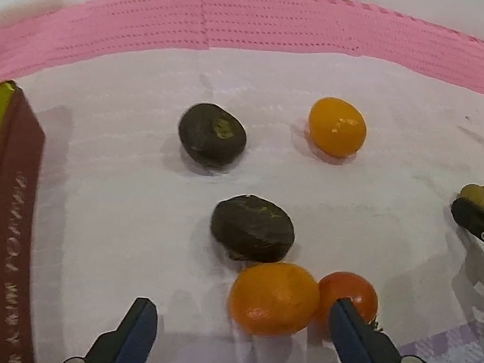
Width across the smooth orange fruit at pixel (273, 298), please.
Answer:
About 0.038 m
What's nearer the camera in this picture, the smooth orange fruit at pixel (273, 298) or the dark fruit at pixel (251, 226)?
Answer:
The smooth orange fruit
